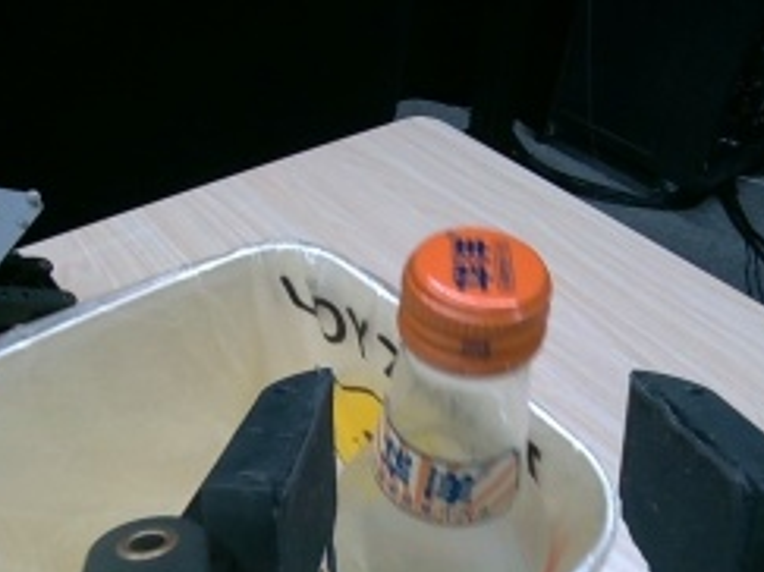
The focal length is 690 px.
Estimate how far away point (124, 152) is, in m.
1.208
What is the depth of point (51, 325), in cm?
20.6
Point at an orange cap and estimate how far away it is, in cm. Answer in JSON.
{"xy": [473, 306], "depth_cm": 11.8}
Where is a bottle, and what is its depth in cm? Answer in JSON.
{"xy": [441, 529], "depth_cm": 15.5}
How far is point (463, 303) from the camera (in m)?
0.118
